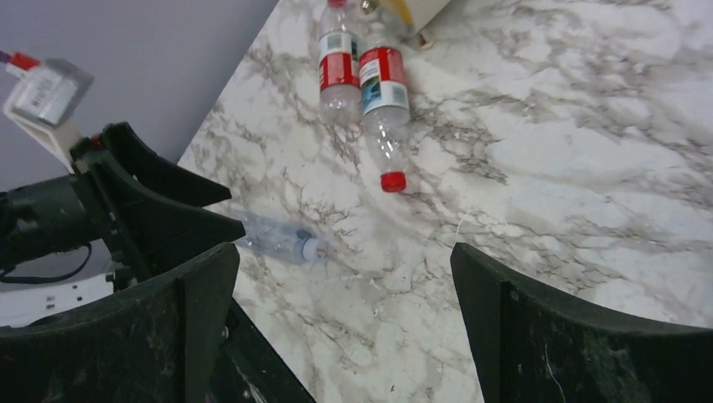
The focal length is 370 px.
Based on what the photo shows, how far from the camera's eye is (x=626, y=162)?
0.38 m

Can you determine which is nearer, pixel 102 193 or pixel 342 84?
pixel 102 193

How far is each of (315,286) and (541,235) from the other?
11.96 inches

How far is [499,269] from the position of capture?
109mm

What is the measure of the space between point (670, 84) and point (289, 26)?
1.879 ft

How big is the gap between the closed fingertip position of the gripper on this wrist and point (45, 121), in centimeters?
22.8

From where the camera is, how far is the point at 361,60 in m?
0.50

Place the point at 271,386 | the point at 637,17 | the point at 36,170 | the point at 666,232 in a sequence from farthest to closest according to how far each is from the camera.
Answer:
the point at 36,170 → the point at 271,386 → the point at 637,17 → the point at 666,232

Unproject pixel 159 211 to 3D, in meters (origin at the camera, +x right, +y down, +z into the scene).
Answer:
(-0.147, 0.005, 0.267)

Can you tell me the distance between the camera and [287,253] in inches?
21.84

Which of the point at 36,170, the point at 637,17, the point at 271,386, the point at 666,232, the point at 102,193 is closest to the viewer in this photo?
the point at 102,193

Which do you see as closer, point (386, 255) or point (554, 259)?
point (554, 259)

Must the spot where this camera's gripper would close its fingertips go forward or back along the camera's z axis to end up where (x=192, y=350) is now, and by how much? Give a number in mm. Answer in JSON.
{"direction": "back", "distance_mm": 41}

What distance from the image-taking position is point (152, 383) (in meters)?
0.09

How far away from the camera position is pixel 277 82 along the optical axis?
25.53 inches

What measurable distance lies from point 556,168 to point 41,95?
1.537ft

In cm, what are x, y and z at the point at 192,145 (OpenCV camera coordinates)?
(-33.3, -11.7, 72.2)

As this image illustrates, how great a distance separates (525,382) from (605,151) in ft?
1.30

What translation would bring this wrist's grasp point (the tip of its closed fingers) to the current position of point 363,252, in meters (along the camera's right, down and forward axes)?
(0.013, 0.048, 0.353)

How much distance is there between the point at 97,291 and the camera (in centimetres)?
47.7

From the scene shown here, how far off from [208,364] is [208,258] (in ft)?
0.12

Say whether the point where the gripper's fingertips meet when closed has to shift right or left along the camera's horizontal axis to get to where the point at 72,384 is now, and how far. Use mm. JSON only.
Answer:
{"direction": "left", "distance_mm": 44}

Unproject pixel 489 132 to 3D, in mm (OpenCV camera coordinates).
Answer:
(164, -90, 457)

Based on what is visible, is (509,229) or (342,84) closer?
(509,229)

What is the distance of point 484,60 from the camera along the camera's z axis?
479 millimetres

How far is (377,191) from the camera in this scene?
51.3 centimetres
